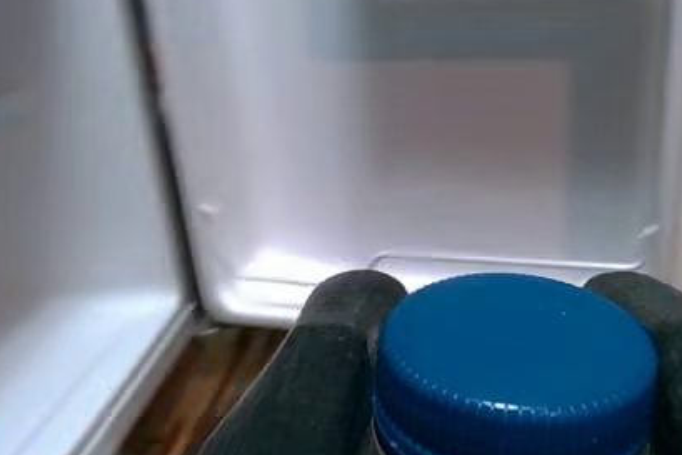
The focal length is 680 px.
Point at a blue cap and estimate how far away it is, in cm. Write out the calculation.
Location: (516, 395)
Endpoints: (375, 383), (651, 407)
Apparent size = √((651 − 375)² + (407 − 383)²) = 277 px
True size ≈ 2.7 cm
Distance from the camera = focal length × true size / apparent size = 680 × 2.7 / 277 = 6.6 cm
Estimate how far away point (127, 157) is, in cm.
48.5
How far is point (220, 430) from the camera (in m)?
0.065
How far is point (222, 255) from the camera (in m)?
0.515
